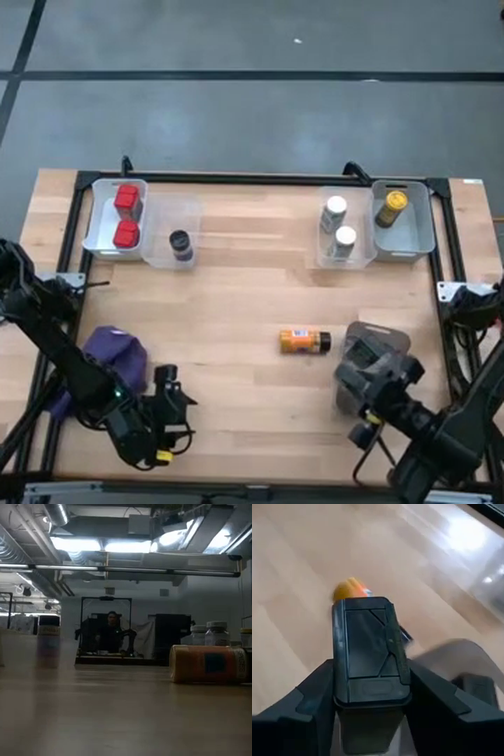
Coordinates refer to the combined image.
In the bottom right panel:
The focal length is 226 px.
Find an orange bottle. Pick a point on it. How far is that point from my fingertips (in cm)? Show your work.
Where the fingertips would meet: pixel (372, 666), depth: about 10.9 cm
Orange bottle: pixel (350, 589), depth: about 28.5 cm
Forward = object depth - fingertip depth = 28.5 - 10.9 = 17.6 cm
Right of the fingertips: about -1.0 cm
Down from the fingertips: about -6.7 cm
Distance = sqrt(forward^2 + right^2 + down^2) = sqrt(17.6^2 + (-1.0)^2 + (-6.7)^2) = 18.9 cm
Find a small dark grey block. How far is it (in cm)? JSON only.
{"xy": [365, 644], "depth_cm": 9.4}
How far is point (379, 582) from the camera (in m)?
0.361
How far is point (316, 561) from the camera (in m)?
0.364
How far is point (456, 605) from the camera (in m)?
0.358
